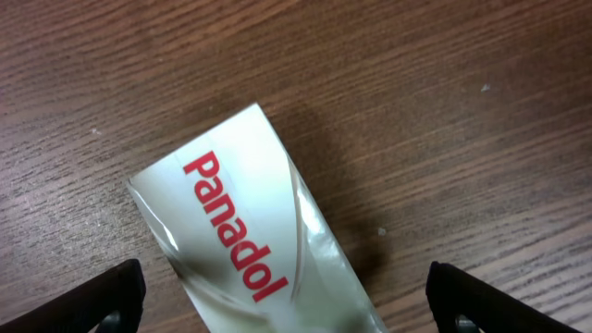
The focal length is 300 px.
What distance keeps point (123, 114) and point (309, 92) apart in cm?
7.5

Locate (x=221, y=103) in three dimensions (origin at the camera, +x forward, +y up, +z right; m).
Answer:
(0.118, 0.025, -0.028)

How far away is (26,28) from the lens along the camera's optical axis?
122 mm

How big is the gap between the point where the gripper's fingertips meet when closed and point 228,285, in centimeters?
2.0

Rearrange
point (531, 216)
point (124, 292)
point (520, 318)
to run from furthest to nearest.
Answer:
point (531, 216), point (124, 292), point (520, 318)

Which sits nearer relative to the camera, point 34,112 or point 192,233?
point 192,233

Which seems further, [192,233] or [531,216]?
[531,216]

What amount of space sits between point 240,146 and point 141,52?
0.070 meters

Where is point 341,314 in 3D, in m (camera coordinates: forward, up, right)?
(0.087, -0.044, 0.014)

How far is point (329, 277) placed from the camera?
87 millimetres

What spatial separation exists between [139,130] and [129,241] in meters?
0.045

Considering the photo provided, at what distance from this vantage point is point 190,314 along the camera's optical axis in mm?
118

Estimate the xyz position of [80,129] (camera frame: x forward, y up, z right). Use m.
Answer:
(0.121, 0.014, -0.087)

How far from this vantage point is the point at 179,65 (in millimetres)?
119

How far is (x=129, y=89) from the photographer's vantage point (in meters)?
0.120

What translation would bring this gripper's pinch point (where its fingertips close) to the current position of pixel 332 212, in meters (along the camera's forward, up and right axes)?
(0.022, 0.017, 0.015)

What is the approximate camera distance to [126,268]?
0.085 metres

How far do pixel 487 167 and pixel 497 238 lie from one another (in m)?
0.027

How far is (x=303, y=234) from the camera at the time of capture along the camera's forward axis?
8.6 cm

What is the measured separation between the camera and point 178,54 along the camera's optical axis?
119 millimetres

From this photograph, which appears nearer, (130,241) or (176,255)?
(176,255)

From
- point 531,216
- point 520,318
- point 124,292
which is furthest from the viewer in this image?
point 531,216

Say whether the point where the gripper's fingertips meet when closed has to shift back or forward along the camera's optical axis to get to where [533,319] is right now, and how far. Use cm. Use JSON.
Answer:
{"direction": "back", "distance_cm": 3.5}

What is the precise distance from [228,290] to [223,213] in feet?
0.074

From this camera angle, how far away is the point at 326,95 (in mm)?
117

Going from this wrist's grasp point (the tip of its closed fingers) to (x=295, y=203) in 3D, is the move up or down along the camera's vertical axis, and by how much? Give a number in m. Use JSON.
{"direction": "up", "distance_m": 0.024}

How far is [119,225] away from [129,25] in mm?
81
